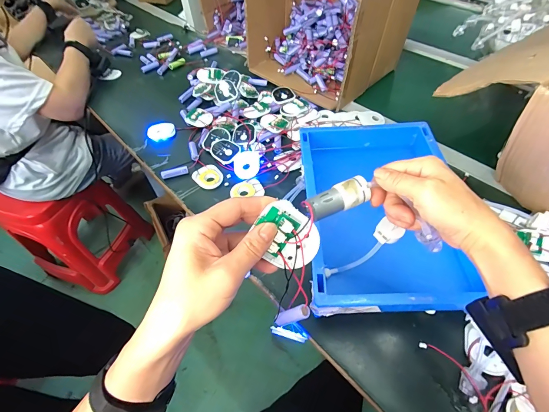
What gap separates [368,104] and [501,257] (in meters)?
0.667

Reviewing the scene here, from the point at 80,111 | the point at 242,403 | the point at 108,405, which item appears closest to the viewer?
the point at 108,405

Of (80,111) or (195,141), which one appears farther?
(80,111)

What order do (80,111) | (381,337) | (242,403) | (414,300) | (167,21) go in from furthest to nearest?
(167,21) → (242,403) → (80,111) → (381,337) → (414,300)

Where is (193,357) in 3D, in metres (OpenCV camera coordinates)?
(-0.306, 0.573, 1.136)

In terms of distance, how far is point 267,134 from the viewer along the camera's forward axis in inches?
24.57

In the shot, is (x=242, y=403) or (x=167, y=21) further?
(x=167, y=21)

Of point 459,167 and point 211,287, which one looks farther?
point 459,167

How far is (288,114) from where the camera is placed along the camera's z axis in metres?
0.672

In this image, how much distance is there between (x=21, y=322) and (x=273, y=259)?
0.498 metres

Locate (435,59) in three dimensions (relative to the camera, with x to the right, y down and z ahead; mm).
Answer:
(459, -416, 856)

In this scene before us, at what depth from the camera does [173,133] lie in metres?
0.670

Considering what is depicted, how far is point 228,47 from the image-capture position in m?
0.914

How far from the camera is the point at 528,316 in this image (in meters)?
0.206

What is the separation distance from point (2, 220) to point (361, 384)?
1293 millimetres

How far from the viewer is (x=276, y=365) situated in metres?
1.056

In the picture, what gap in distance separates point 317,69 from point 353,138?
29.9 centimetres

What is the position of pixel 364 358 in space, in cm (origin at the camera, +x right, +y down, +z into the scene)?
(10.9, 18.6, 36.7)

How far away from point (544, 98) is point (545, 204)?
161 millimetres

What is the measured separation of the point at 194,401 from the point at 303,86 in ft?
3.565

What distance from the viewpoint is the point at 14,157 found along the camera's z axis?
2.815ft

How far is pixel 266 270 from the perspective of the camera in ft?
0.846

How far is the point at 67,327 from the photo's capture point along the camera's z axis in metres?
0.552
